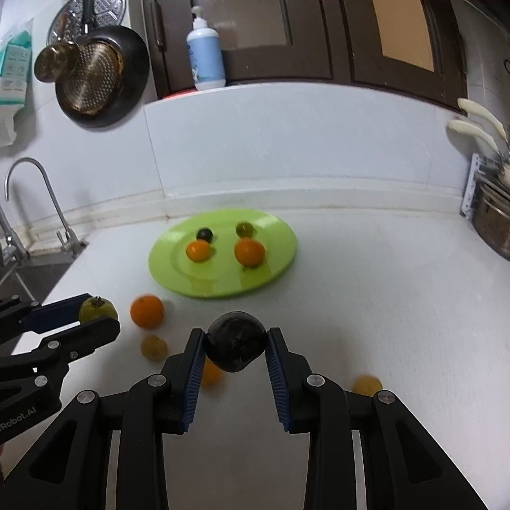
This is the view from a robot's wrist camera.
Prompt: If a robot cleared objects in order of distance from the camera, farthest first, would the faucet @ <71, 245> be cleared before the dark fruit @ <235, 340>?
(A) no (B) yes
Response: B

Prompt: Measuring in pixels up from the bottom edge of the photo, is the faucet @ <71, 245> at a lesser height than the dark fruit @ <235, 340>?
(A) yes (B) no
Response: B

Prompt: Assuming they are the same real size, which would fill more of this camera's frame, the faucet @ <71, 245> or the dark fruit @ <235, 340>?
(A) the faucet (B) the dark fruit
Response: B

Prompt: If you cut the photo vertically between the dark fruit @ <235, 340> and the faucet @ <71, 245>, would the faucet @ <71, 245> be on the left-hand piece?
(A) no (B) yes
Response: B

Prompt: If a vertical line swept across the image from right to left, which would it hit last: the dark fruit @ <235, 340> or the faucet @ <71, 245>?
(A) the dark fruit (B) the faucet
Response: B

Prompt: If the robot collected items in top-down order as shown in the photo, which of the faucet @ <71, 245> or the dark fruit @ <235, 340> would be collected later?
(A) the faucet (B) the dark fruit
Response: B

